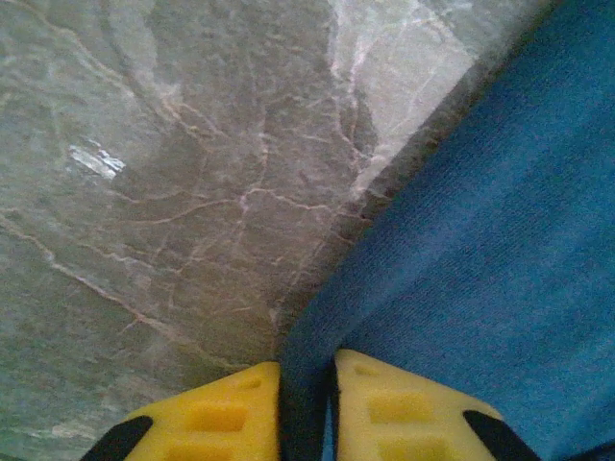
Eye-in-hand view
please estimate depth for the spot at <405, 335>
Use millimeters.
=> That's 85 mm.
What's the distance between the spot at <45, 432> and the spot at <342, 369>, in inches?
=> About 2.9 in.
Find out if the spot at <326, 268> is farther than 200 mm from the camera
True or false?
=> False
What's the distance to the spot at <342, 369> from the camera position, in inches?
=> It's 2.8 in away.
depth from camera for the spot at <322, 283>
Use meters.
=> About 0.080 m.
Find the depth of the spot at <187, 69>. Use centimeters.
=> The spot at <187, 69> sits about 6.0 cm away.
